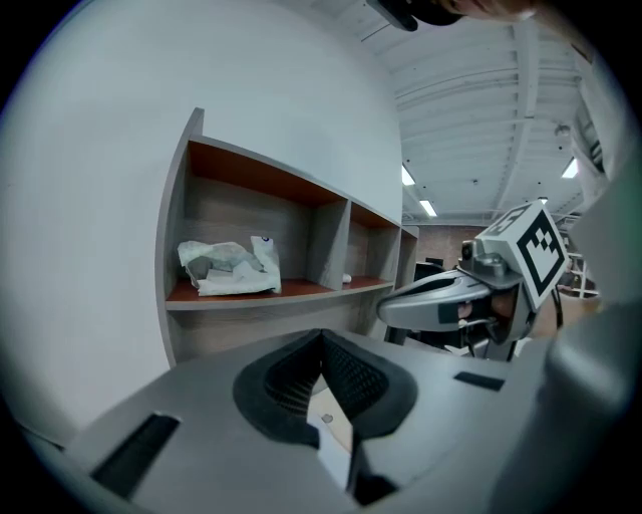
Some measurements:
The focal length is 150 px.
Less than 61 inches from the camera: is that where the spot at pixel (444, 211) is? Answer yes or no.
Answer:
no
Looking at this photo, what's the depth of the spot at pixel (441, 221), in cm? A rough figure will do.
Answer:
Maybe 404 centimeters.
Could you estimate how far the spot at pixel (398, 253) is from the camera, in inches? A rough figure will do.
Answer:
Roughly 20 inches.
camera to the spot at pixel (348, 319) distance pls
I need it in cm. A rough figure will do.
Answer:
Somewhere near 58 centimeters.
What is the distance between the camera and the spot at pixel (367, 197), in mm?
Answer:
Maybe 592 millimeters.
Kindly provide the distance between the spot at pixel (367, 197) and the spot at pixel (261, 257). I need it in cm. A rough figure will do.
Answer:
I'd say 53 centimeters.
